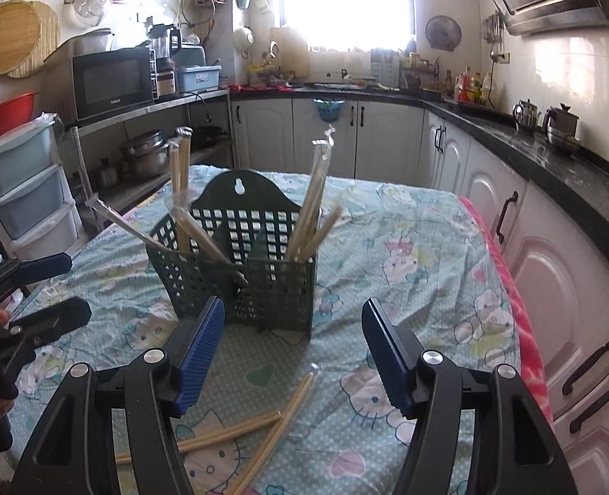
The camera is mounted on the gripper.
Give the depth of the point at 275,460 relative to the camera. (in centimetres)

The depth is 17.9 centimetres.

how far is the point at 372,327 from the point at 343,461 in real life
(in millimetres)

Roughly 165 millimetres in a straight line.

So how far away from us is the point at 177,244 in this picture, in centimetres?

It's roughly 30.2 centimetres from the lens.

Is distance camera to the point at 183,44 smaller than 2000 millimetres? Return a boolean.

true

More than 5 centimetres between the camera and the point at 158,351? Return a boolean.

true

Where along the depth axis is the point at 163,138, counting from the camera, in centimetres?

Depth: 112.5 centimetres.

